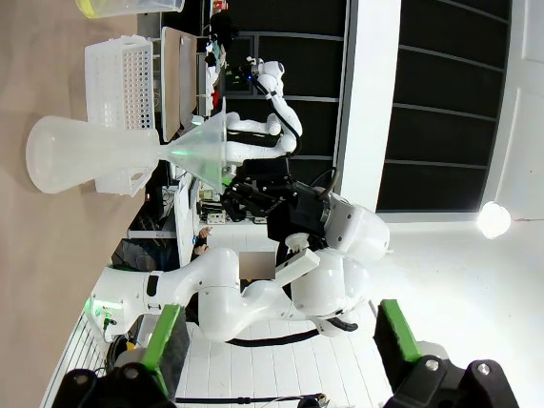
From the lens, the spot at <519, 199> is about 170in away.
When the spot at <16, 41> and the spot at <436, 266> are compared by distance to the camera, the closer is the spot at <16, 41>.
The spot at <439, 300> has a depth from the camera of 141in.
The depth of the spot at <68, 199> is 18in.
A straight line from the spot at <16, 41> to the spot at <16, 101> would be 3in long.
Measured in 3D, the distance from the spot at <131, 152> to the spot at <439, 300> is 158in.
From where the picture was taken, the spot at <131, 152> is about 15in away.
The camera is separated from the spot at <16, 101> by 12in.
